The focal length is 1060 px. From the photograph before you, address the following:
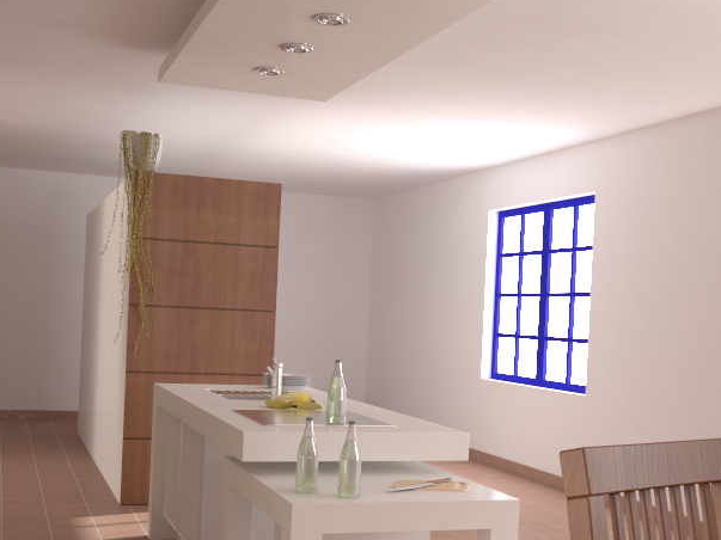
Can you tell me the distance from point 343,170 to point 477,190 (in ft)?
4.06

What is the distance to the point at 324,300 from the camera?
11661 mm

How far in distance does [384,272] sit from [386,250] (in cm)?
25

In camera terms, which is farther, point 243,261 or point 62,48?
point 243,261

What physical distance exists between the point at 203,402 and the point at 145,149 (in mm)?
2283

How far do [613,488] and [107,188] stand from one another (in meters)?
10.2

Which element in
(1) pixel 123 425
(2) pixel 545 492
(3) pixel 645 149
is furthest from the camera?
(2) pixel 545 492

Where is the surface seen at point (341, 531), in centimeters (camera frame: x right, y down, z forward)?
(-6, 77, 309)

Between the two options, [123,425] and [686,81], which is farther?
[123,425]

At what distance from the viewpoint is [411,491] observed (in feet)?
11.0

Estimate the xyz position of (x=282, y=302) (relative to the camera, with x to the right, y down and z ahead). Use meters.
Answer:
(-0.84, 0.36, 11.51)

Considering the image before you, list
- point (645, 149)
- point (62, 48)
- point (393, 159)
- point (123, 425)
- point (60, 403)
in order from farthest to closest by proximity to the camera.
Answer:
point (60, 403), point (393, 159), point (645, 149), point (123, 425), point (62, 48)

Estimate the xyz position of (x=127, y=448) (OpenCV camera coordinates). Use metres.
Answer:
(-1.39, 1.07, 6.32)

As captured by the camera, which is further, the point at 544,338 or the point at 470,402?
the point at 470,402

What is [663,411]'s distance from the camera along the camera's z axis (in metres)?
6.46

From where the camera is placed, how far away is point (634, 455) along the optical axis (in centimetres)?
127

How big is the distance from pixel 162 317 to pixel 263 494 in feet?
10.5

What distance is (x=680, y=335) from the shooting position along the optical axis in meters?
6.34

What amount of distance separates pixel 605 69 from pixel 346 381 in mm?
6858

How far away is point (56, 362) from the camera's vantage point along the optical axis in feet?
35.3

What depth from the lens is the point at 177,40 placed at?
17.2ft

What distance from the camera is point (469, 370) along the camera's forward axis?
9.19 meters

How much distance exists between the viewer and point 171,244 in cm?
645
